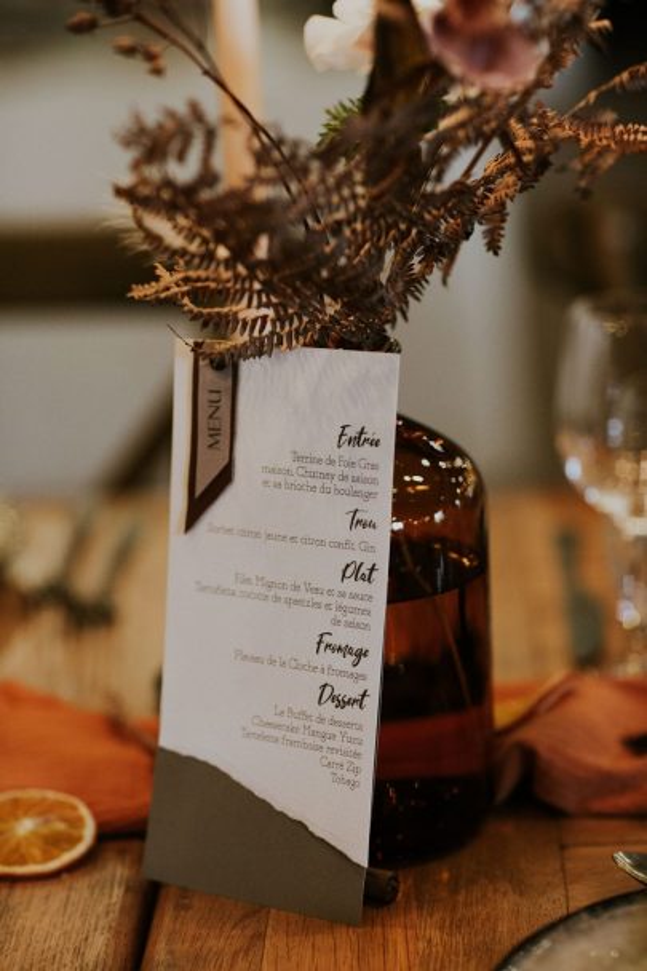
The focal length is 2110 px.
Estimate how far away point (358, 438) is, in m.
0.78
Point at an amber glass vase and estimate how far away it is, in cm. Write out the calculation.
Location: (435, 657)
Edges: (428, 855), (441, 436)
Size in pixels = √((441 - 428)² + (855 - 436)²) = 419 px
True size ≈ 16.4 cm
Depth = focal length · true size / size in pixels = 2110 · 16.4 / 419 = 82.6 cm
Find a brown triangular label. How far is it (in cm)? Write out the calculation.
Location: (210, 435)
Edges: (189, 529), (216, 366)
Size in pixels = √((216 - 189)² + (529 - 366)²) = 165 px
True size ≈ 6.3 cm
Depth = focal length · true size / size in pixels = 2110 · 6.3 / 165 = 80.6 cm
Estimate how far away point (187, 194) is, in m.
0.71
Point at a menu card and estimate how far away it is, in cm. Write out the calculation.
Location: (280, 634)
Edges: (256, 898), (304, 352)
Size in pixels = √((304 - 256)² + (898 - 352)²) = 548 px
True size ≈ 20.8 cm
Depth = focal length · true size / size in pixels = 2110 · 20.8 / 548 = 80.1 cm
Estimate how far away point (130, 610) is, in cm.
118.7
